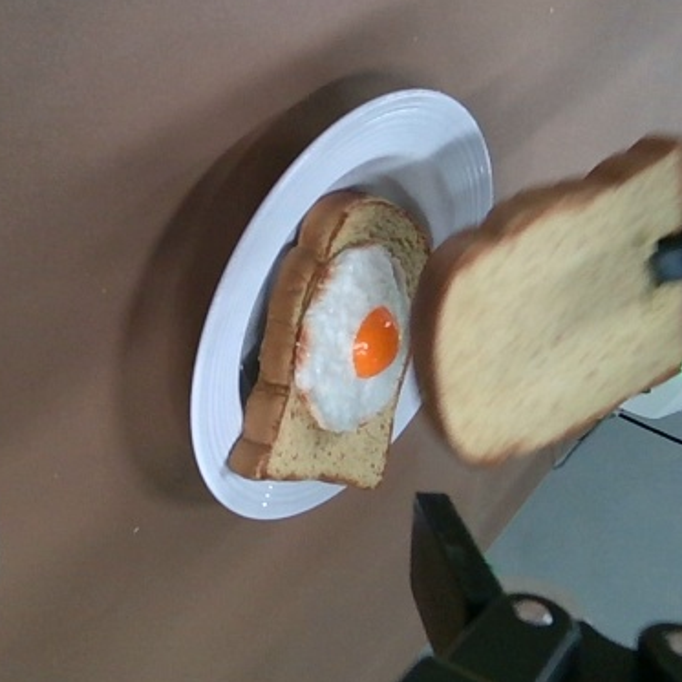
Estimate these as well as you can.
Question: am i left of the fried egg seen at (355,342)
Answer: Yes.

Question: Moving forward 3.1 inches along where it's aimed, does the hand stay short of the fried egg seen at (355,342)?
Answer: Yes.

